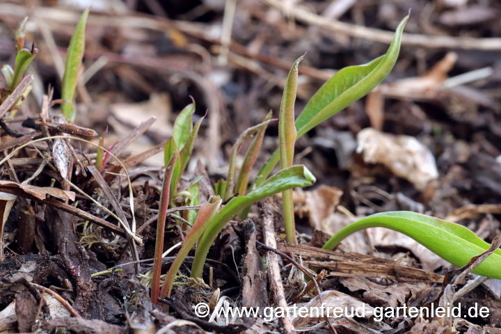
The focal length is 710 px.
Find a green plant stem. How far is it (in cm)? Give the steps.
Position in the image: (244, 201)
Opposite edges: (191, 266), (301, 165)
Size in the image = sqrt((301 - 191)^2 + (266 - 165)^2) = 149 px
True size: about 5.6 cm
Depth = focal length * true size / size in the image = 710 * 5.6 / 149 = 26.7 cm
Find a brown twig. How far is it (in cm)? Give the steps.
Position in the image: (58, 298)
Opposite edges: (29, 282), (81, 316)
Size in the image = sqrt((81 - 29)^2 + (316 - 282)^2) = 62 px
True size: about 2.5 cm
Depth = focal length * true size / size in the image = 710 * 2.5 / 62 = 28.6 cm
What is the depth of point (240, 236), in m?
0.325
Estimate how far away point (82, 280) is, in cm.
29.2
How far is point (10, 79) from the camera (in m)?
0.332
